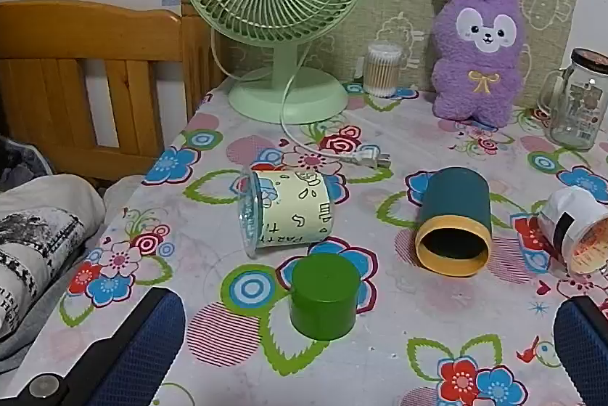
Prompt: Would taping a card over the left half of the image leave the wooden headboard at pixel (37, 45) mostly uncovered?
A) yes B) no
Response: B

Prompt: If the gripper traveled in a straight line from the camera to each object, which trip would be longer, the purple plush toy at pixel (477, 32) or the small solid green plastic cup at pixel (323, 285)?
A) the small solid green plastic cup B) the purple plush toy
Response: B

Prompt: If a slot were cut just big enough for the purple plush toy at pixel (477, 32) to pass through lying flat, could the small solid green plastic cup at pixel (323, 285) also pass through it?
A) yes B) no
Response: A

Prompt: For which would a laser rangefinder at the camera measure a longer light flight time: the small solid green plastic cup at pixel (323, 285) or the purple plush toy at pixel (477, 32)?
A) the small solid green plastic cup B) the purple plush toy
Response: B

Prompt: To stop the purple plush toy at pixel (477, 32) from being pushed sideways into the dark lid at pixel (593, 62), which side of the purple plush toy at pixel (477, 32) should a stopper go on, right or left, as the camera sees it?
A) right B) left
Response: A

